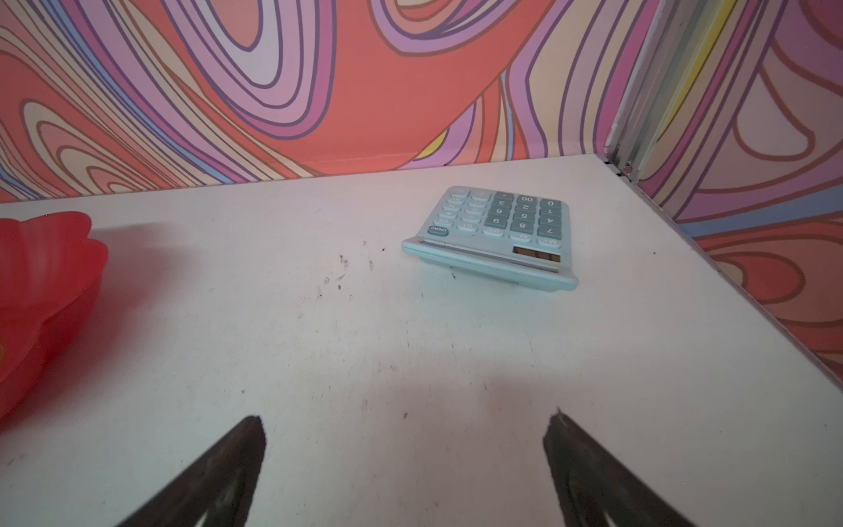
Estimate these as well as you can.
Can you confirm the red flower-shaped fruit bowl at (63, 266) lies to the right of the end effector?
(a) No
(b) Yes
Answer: a
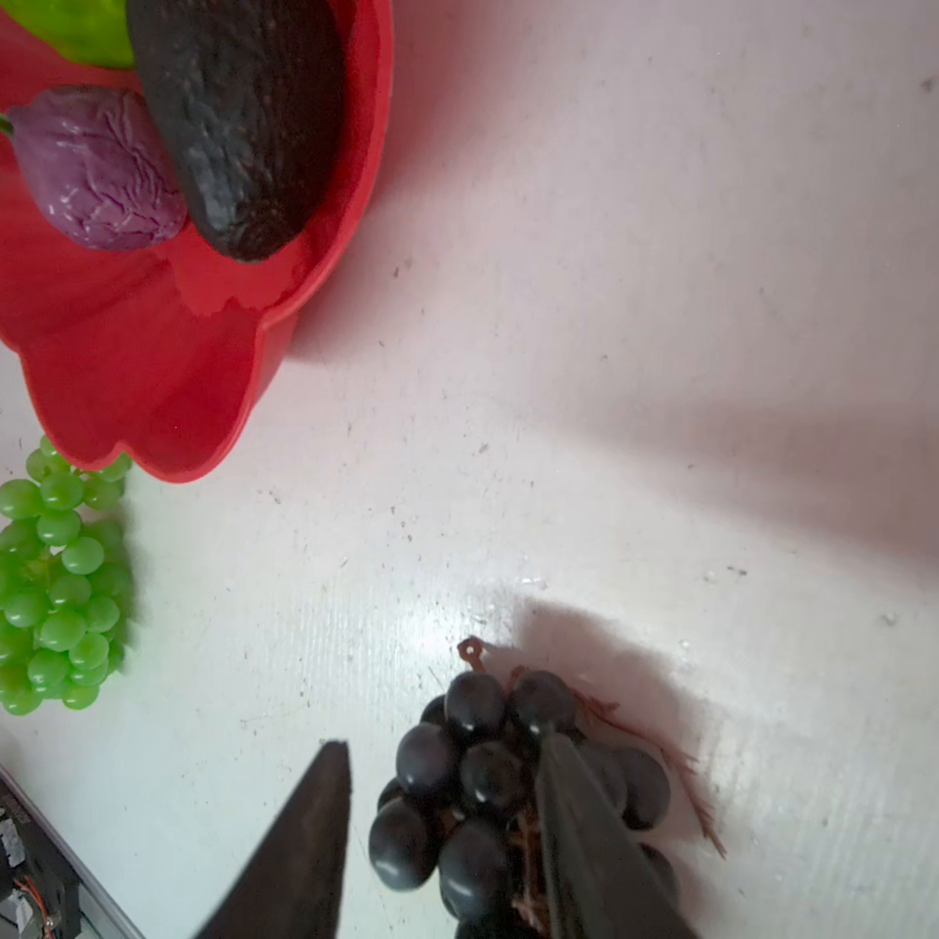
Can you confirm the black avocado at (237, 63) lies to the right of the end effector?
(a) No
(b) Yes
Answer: a
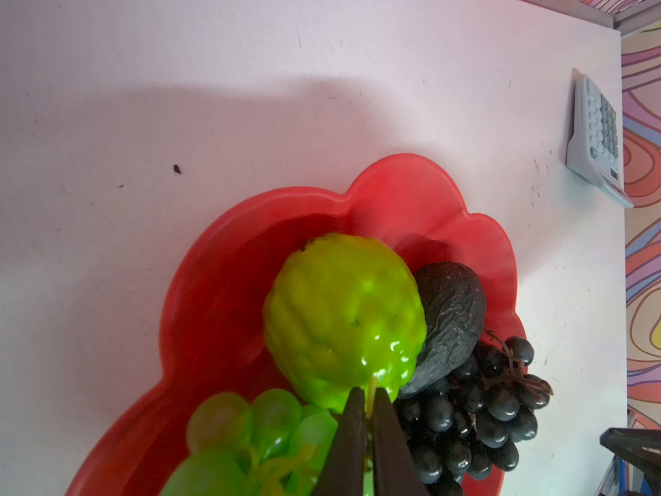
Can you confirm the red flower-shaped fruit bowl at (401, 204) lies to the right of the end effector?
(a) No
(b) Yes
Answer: b
